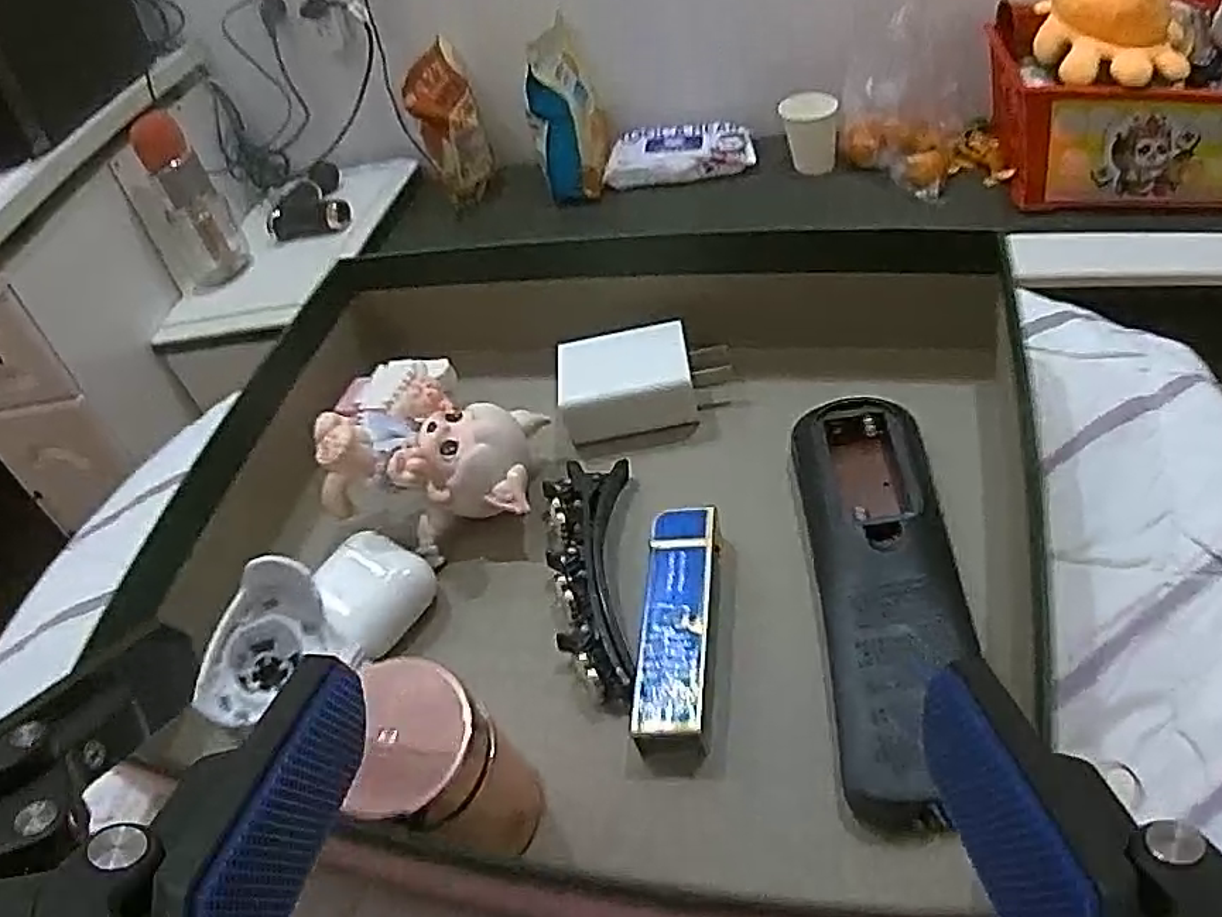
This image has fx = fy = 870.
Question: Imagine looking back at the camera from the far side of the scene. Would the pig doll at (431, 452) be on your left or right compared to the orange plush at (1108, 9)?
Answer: right

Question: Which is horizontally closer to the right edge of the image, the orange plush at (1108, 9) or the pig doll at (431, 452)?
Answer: the orange plush

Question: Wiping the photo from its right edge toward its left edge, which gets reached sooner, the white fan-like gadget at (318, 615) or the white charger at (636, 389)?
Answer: the white charger

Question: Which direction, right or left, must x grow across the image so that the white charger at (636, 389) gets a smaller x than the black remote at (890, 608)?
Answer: right

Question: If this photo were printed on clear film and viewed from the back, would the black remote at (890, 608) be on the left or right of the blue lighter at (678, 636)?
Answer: left

